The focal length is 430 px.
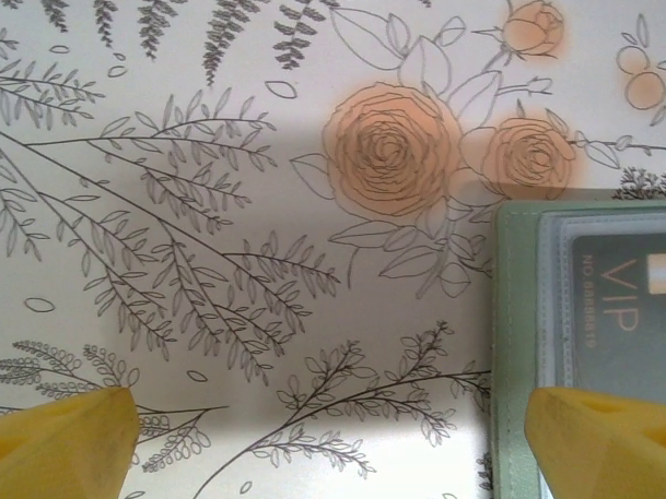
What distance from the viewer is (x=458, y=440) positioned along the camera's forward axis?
0.121m

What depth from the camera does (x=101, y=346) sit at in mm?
118

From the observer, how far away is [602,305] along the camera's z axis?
0.373 feet

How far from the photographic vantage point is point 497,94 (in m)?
0.125

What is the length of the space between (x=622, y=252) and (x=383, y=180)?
2.70 inches

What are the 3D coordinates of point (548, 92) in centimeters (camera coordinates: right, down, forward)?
(6.4, -4.7, 12.5)

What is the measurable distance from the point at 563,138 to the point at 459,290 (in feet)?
0.183

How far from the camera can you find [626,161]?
126 millimetres

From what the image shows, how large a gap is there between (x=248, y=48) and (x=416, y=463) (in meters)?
0.128

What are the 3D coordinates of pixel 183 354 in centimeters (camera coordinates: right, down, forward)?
(-4.2, 2.9, 11.9)

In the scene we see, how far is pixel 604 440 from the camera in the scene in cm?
7.3

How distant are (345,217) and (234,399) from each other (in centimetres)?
6.0

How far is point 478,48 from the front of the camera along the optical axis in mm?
125

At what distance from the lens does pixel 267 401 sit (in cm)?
11.9

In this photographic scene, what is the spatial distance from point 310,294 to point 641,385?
9.5 cm

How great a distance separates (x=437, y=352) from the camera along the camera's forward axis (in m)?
0.122

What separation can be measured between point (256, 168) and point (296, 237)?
0.023m

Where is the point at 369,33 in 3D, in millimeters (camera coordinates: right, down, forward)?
(11, -63, 124)
